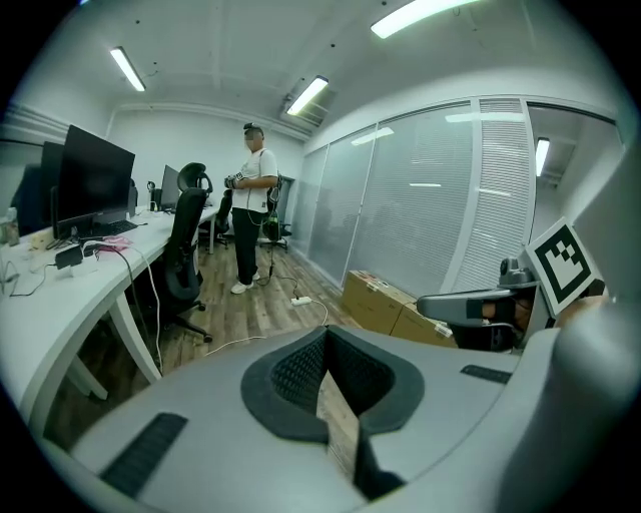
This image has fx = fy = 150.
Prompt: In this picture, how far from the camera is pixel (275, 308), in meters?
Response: Roughly 1.461 m

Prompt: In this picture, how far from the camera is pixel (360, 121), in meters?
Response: Roughly 1.821 m

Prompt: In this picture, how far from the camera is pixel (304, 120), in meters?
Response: Roughly 2.734 m

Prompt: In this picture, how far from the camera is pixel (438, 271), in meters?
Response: Roughly 1.118 m

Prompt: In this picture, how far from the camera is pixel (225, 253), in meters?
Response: Roughly 2.420 m

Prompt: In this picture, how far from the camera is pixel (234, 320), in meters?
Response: Roughly 1.138 m

